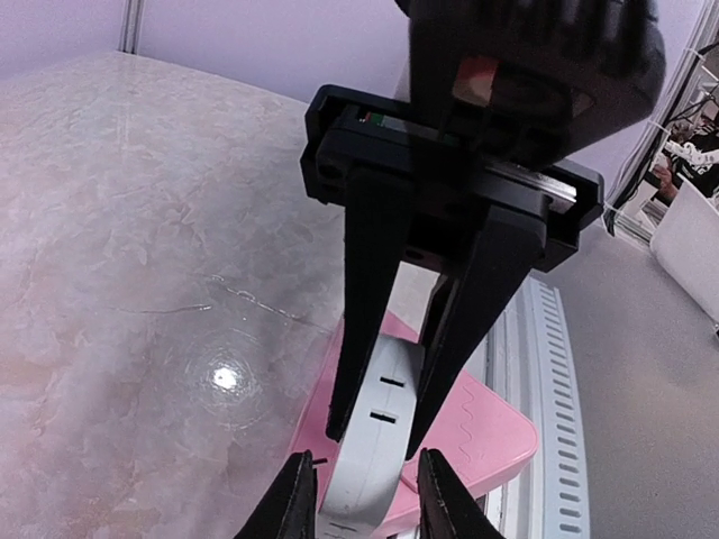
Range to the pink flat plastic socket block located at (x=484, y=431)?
The depth is 16.7cm.
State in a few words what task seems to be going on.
Robot grippers handling a small block.
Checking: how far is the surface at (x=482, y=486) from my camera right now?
Somewhere near 15.3cm.
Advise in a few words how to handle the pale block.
Grip it gently by its opposite sides.
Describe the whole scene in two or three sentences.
A black robot gripper holds a pale, elongated block with dark slots over a light, shiny tabletop, and two more dark fingertips show at the bottom edge. A flat pink piece lies on the table behind the block, near the table's edge. Beyond the edge are a grey floor and, at the right, some white and dark clutter.
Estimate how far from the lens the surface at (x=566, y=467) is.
21.5cm or so.
